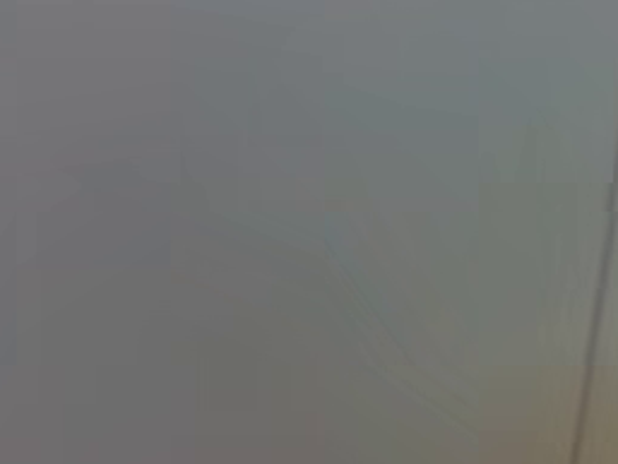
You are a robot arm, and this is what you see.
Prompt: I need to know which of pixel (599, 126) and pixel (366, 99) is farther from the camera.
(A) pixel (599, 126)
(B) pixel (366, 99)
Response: A

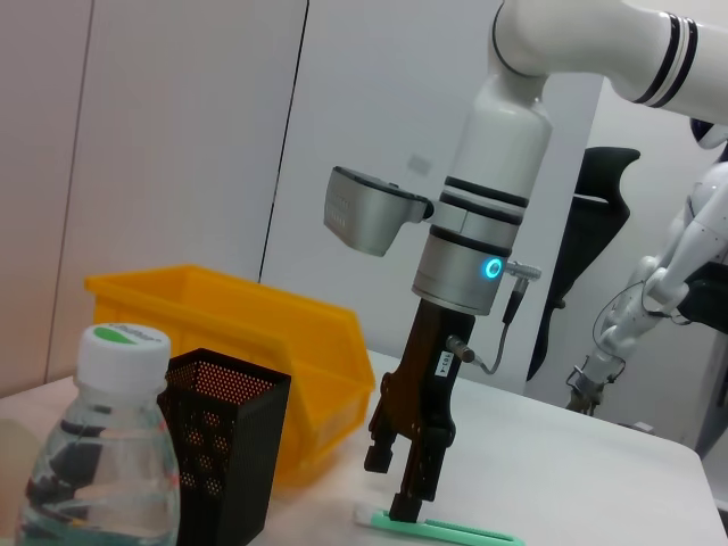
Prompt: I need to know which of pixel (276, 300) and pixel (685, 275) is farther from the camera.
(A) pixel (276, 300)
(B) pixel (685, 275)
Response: B

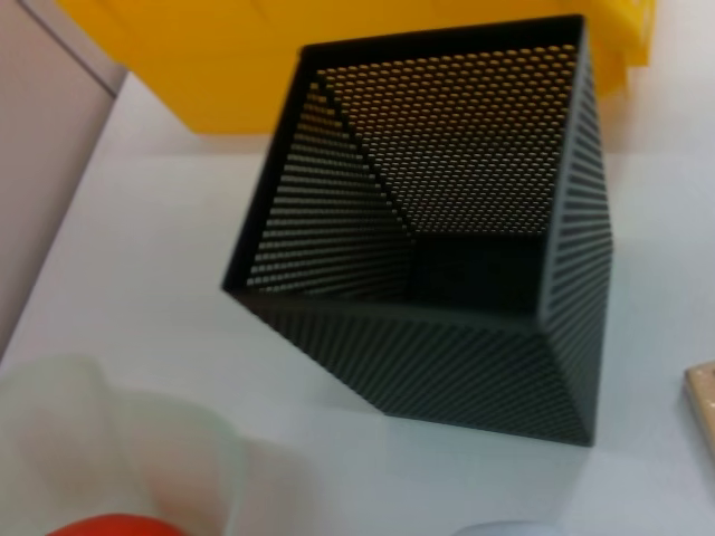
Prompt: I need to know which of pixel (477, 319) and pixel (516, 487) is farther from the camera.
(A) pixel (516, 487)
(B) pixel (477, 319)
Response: A

